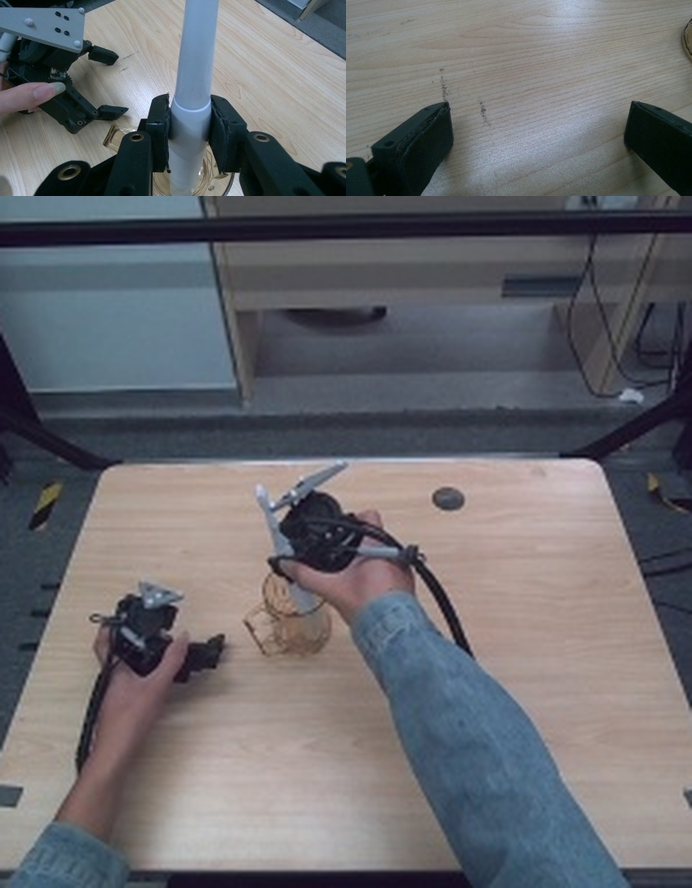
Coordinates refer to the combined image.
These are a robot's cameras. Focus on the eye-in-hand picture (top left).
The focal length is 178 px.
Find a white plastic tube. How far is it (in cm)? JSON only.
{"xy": [196, 61], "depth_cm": 7.4}
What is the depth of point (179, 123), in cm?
8.8
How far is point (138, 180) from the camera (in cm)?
5.1
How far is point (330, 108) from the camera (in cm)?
25.1
